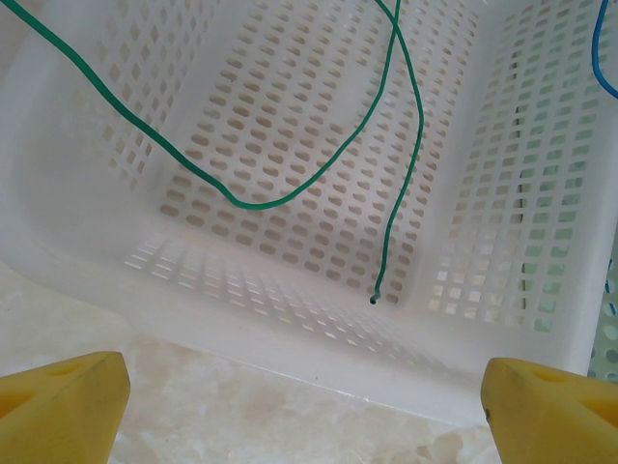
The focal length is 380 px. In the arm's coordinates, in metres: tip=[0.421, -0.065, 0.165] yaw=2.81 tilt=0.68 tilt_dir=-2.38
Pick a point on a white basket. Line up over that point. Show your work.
White basket: at (258, 86)
Where the gripper would land: (262, 348)
Error right in the picture: about 0.018 m
Error up in the picture: about 0.152 m
Picture right, in the arm's axes = (cos(yaw), sin(yaw)) = (cos(2.81), sin(2.81)) = (-0.946, 0.326)
Picture up, in the arm's axes = (-sin(yaw), cos(yaw)) = (-0.326, -0.946)
Move = error right * picture right + error up * picture up = 0.018 * (-0.946, 0.326) + 0.152 * (-0.326, -0.946) = (-0.067, -0.138) m
Goal = tip + move = (0.421, -0.065) + (-0.067, -0.138) = (0.354, -0.203) m
Distance to move = sqrt((-0.067)^2 + (-0.138)^2) = 0.153 m
Already lined up (within 0.02 m)? 0.153 >= 0.02, so no
